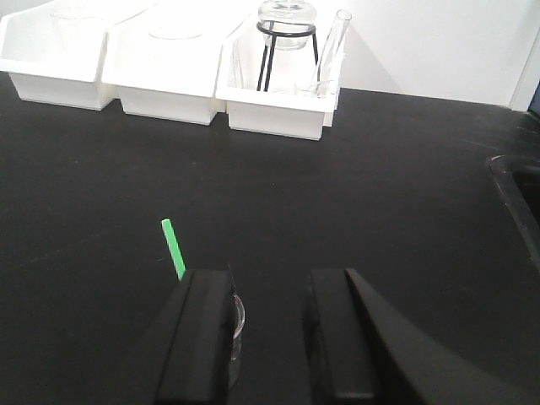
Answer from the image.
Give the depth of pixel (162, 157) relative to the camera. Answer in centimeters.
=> The z-distance from the camera to pixel (162, 157) is 51.4 centimeters.
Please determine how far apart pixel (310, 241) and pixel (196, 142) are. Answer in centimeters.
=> Pixel (196, 142) lies at a distance from pixel (310, 241) of about 22.8 centimeters.
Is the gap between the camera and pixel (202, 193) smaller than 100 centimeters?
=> yes
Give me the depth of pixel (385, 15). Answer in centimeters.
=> Relative to the camera, pixel (385, 15) sits at a depth of 66.3 centimeters.
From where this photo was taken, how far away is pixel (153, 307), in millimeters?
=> From the viewpoint of this photo, pixel (153, 307) is 332 millimeters away.
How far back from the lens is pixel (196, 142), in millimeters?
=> Pixel (196, 142) has a depth from the camera of 549 millimeters.
